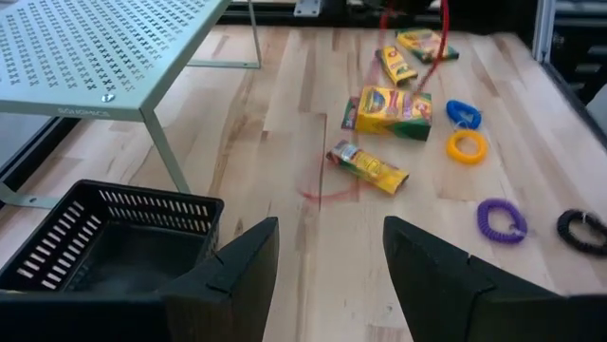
open gripper how much for the yellow crayon box located at [374, 170], in millimeters? around 28 mm
Estimate depth: the black basket. Give it in millimeters. around 315 mm
What's the biggest dimension of the yellow crayon box located at [374, 170], in millimeters? around 89 mm
